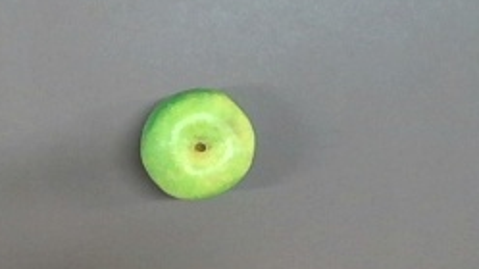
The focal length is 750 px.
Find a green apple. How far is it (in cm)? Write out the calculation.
Position in the image: (199, 137)
Edges: (141, 144), (254, 144)
Span in the image = 254 - 141 = 113 px
True span ≈ 8.0 cm
Depth = focal length * true span / span in the image = 750 * 8.0 / 113 = 53.1 cm
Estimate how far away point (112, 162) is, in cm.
58.2
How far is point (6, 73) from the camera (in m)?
0.572
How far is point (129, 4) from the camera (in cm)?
55.7
